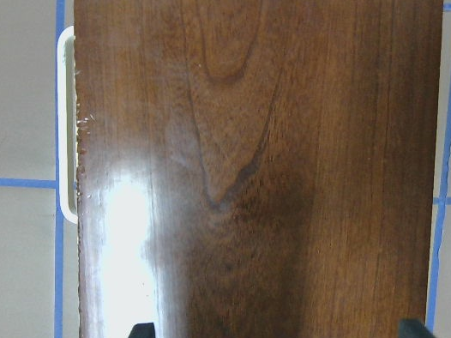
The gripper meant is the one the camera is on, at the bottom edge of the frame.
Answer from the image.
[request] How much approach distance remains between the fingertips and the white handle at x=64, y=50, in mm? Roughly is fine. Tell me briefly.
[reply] The white handle at x=64, y=50 is 228 mm ahead.
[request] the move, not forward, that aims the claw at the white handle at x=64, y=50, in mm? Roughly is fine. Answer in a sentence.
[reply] The offset is 180 mm to the left and 160 mm up.
